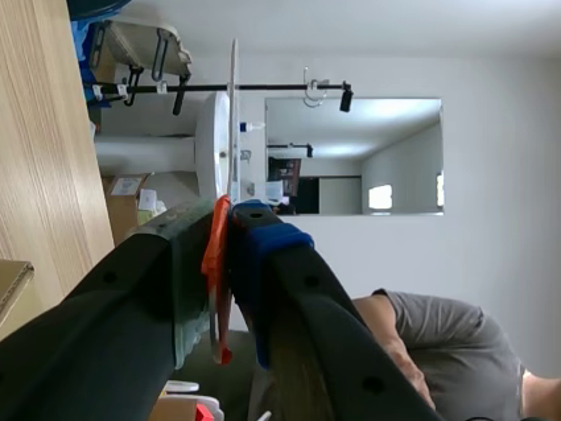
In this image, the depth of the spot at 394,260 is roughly 2493 millimeters.
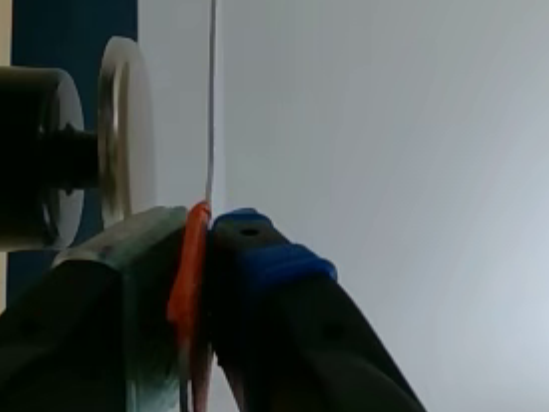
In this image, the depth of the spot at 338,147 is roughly 1348 millimeters.
